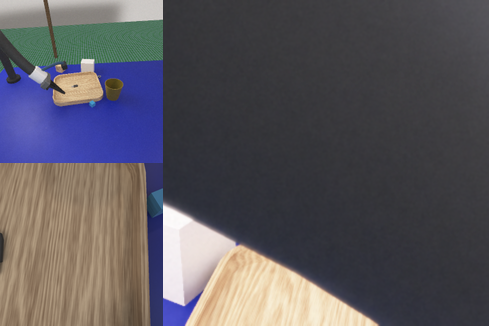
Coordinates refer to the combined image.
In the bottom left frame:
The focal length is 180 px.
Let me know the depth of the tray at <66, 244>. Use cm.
18.8

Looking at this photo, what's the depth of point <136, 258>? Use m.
0.179

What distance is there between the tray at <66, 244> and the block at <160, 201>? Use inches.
4.3

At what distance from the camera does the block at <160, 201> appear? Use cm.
19.3

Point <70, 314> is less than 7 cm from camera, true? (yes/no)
no

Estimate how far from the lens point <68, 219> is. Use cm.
19.6

